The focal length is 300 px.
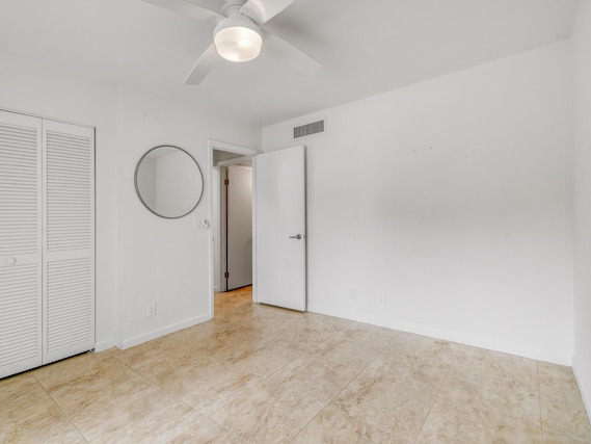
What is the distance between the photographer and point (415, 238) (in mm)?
2853

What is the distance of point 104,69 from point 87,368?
7.83 feet

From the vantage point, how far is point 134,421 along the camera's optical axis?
1.65 meters

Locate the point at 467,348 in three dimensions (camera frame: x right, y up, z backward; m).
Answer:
(1.44, -1.07, -2.56)

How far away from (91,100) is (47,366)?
2.23 meters

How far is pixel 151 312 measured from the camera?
9.14ft

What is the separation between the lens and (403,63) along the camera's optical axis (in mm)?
2435

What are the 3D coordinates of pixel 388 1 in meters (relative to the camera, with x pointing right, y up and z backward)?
(0.53, 1.27, -1.72)

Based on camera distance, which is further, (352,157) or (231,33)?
(352,157)

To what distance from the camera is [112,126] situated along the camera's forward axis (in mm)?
2637

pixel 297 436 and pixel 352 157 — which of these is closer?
pixel 297 436

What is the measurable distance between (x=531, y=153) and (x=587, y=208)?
71 cm

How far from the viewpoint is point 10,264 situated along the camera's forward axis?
6.86 feet

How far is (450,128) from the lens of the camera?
2.66 metres

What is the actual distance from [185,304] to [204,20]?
2577 mm

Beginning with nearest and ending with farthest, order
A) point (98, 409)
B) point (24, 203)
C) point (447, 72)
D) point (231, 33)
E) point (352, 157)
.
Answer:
1. point (231, 33)
2. point (98, 409)
3. point (24, 203)
4. point (447, 72)
5. point (352, 157)

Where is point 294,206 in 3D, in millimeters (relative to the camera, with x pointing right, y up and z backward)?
(-22, 189, -3561)

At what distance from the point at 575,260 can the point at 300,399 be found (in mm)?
2120

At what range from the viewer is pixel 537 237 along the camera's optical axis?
2.33 metres

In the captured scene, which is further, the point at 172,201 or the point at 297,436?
the point at 172,201

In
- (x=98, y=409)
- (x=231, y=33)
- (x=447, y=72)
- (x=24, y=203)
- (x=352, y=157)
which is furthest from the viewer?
(x=352, y=157)

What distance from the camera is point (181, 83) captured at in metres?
2.62

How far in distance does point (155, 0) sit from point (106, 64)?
1360 millimetres
